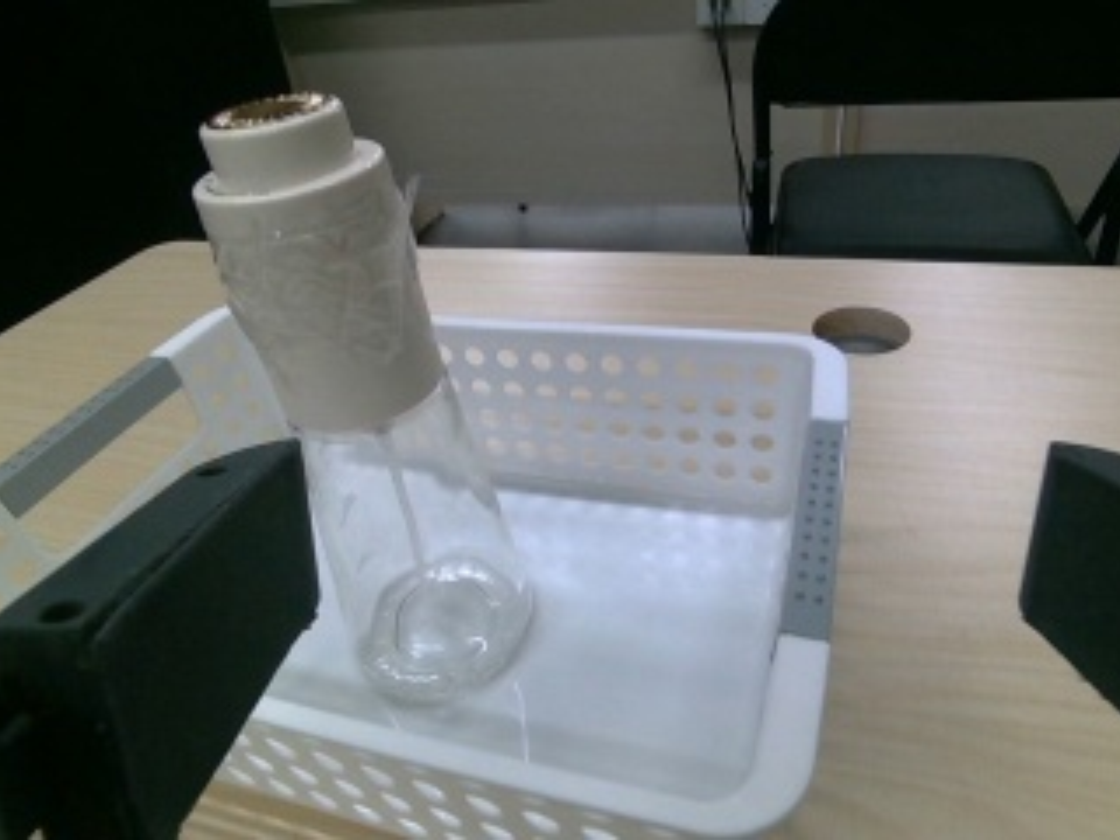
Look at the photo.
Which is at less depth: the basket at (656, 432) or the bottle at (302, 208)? the bottle
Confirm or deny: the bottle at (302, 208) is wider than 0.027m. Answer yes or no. yes
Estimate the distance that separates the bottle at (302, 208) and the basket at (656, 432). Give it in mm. 168mm
